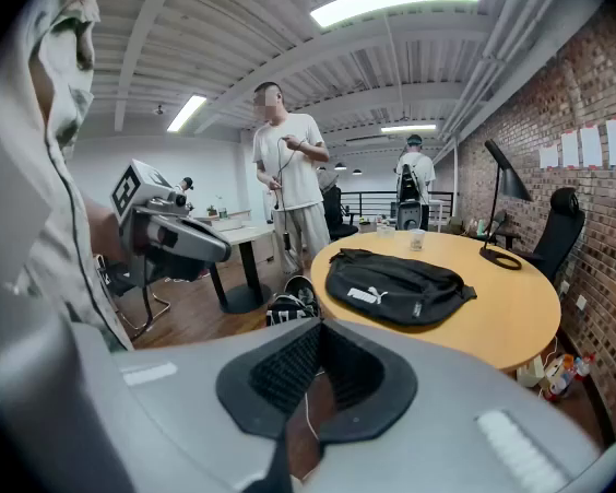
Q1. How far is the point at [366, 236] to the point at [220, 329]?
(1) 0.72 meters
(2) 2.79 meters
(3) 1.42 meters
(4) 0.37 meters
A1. (3) 1.42 meters

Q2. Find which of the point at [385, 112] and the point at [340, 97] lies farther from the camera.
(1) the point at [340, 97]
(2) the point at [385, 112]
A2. (2) the point at [385, 112]

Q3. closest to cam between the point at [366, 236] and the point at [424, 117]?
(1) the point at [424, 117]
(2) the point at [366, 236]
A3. (2) the point at [366, 236]

